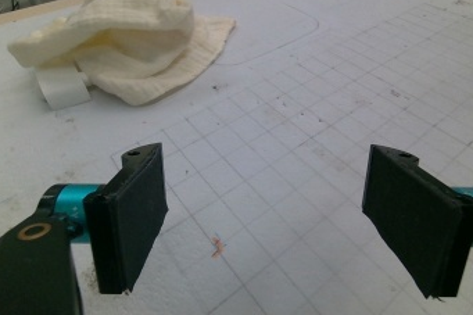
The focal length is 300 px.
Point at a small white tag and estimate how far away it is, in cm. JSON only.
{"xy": [61, 88], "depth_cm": 23.0}
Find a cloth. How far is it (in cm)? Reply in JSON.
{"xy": [125, 40], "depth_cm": 23.7}
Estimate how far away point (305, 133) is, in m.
0.214
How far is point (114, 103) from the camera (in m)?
0.238
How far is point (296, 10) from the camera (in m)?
0.354
